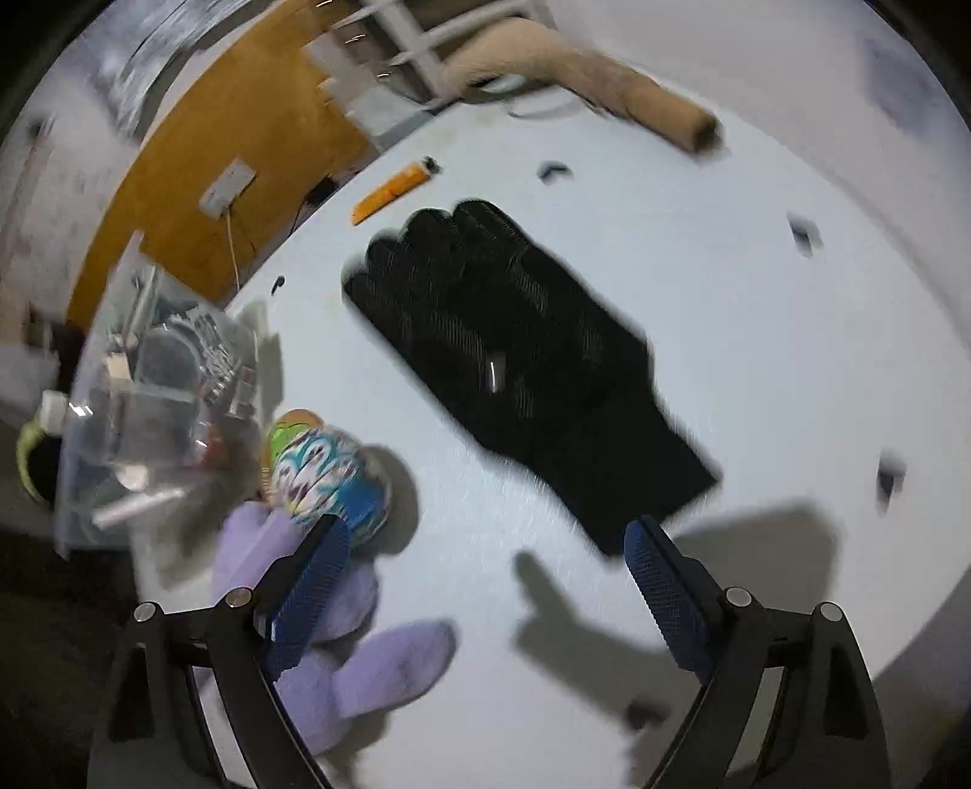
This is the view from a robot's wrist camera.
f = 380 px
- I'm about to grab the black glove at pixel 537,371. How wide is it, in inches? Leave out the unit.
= 4.0
